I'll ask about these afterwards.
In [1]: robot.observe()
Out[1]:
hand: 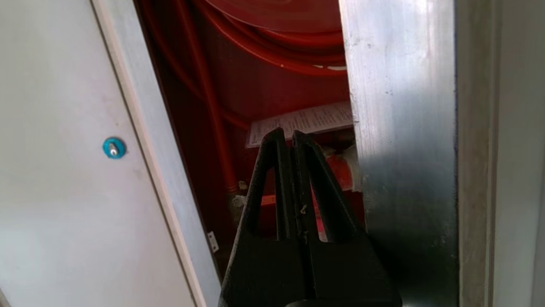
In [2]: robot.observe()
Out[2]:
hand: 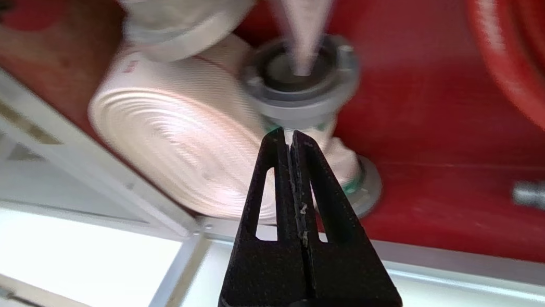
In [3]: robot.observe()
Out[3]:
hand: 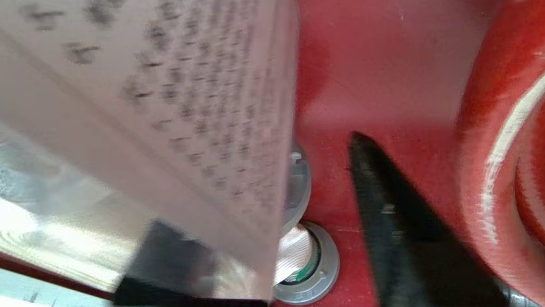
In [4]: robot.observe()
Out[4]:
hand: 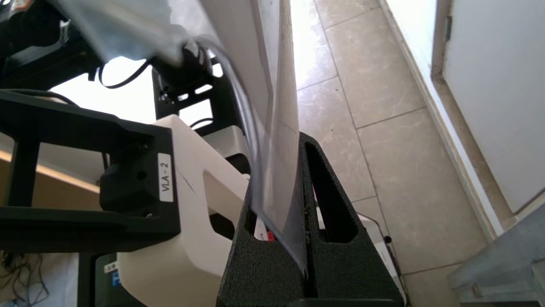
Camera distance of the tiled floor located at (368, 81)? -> 152.4 centimeters
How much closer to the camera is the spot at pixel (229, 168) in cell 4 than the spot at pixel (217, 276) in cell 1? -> 18.6 centimeters
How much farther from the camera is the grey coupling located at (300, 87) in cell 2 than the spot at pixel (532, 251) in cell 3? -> 14.5 centimeters
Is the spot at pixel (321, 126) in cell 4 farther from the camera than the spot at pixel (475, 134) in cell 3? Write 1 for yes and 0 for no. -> 1
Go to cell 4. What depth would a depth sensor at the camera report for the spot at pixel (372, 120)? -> 144.8 centimeters
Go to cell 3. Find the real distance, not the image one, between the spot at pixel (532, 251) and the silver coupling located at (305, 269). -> 29.1 centimeters
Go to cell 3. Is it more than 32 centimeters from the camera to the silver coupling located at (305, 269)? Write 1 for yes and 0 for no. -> 1
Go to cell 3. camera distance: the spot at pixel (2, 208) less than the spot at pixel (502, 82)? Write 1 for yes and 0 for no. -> 0
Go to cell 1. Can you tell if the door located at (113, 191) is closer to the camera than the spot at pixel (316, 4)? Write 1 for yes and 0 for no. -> 0
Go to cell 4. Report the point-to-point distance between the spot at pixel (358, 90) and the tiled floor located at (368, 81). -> 5.8 centimeters
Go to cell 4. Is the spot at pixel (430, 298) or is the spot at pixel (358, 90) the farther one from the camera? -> The spot at pixel (358, 90)
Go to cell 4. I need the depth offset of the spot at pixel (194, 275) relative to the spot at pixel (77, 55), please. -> -21.9 centimeters
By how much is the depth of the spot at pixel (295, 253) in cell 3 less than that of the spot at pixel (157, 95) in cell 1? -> 8.1 centimeters
